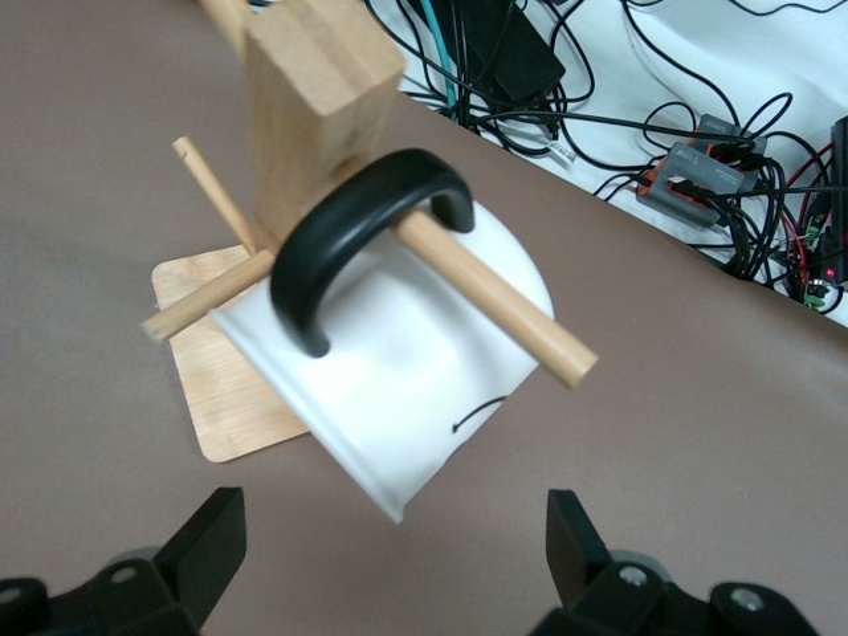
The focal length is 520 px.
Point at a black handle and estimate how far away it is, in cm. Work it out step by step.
Location: (380, 192)
Edges: (278, 314), (451, 168)
Span in the image = sqrt((451 - 278)**2 + (314 - 168)**2) = 226 px
Actual span ~ 5.7 cm
Distance from the camera = focal length * actual span / span in the image = 520 * 5.7 / 226 = 13.1 cm
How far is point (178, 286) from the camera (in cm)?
40.2
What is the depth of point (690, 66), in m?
0.65
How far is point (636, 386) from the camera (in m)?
0.52
